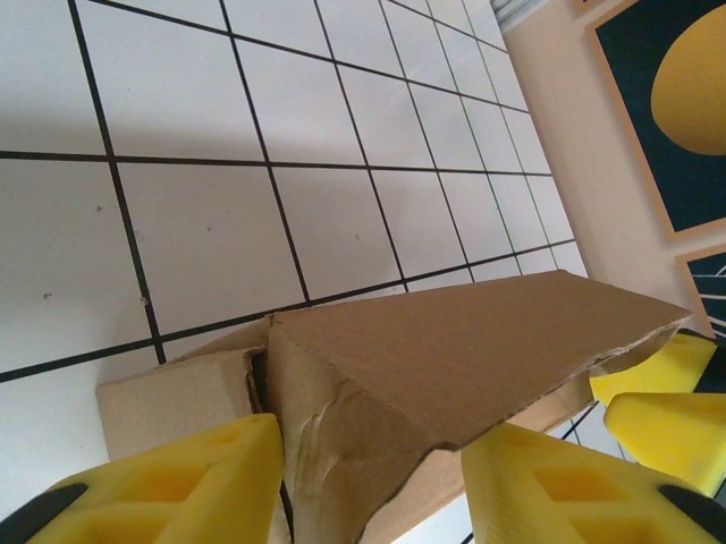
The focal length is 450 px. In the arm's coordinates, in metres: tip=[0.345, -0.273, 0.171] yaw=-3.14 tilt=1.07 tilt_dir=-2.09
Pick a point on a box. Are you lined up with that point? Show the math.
Box: pixel (381, 385)
Where the gripper would land if lowered straight down: (367, 437)
Offset right in the image ≈ -0.012 m (measured in the arm's xy plane; from this camera angle, the point appears right of the landing spot)
Offset up in the image ≈ 0.007 m
Image right, in the arm's axes = (cos(yaw), sin(yaw)) = (cos(-3.14), sin(-3.14)) = (-1.000, -0.002)
Image up, in the arm's axes = (-sin(yaw), cos(yaw)) = (0.002, -1.000)
Move = offset right · image right + offset up · image up = -0.012 · (-1.000, -0.002) + 0.007 · (0.002, -1.000) = (0.012, -0.007) m
Goal = tip + move = (0.345, -0.273) + (0.012, -0.007) = (0.357, -0.280) m
Distance to move = √(0.012² + (-0.007)²) = 0.014 m
Lined up (within 0.02 m)? 0.014 < 0.02, so yes
